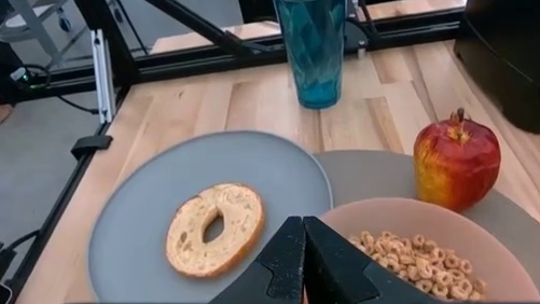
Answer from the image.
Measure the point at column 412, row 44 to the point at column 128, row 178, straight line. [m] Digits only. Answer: 0.491
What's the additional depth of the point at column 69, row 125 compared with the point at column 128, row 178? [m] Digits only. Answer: 1.715
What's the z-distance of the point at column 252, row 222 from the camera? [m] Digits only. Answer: 0.348
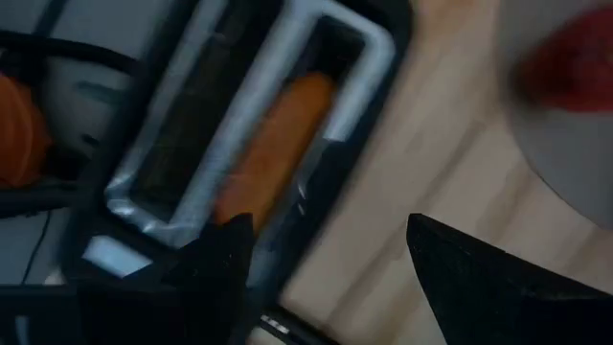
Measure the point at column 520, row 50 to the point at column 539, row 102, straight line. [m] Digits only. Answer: 0.053
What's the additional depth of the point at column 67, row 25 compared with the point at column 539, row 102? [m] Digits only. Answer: 0.821
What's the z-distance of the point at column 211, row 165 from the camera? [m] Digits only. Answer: 0.152
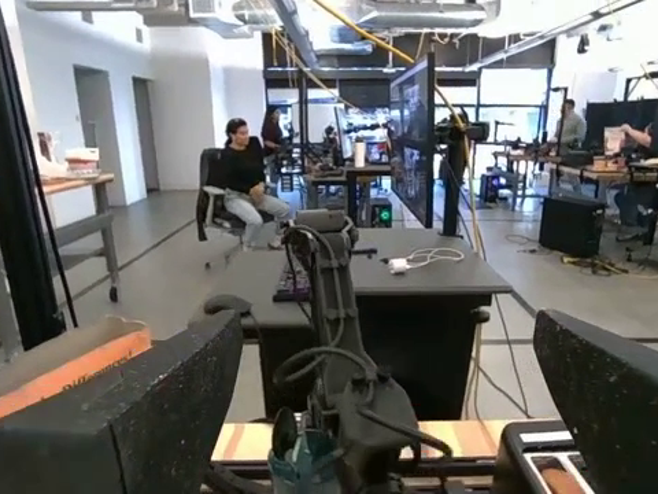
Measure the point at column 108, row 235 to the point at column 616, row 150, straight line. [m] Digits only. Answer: 4.805
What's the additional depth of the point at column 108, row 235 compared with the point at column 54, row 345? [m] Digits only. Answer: 3.014
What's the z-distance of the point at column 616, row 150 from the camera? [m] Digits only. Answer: 4.383
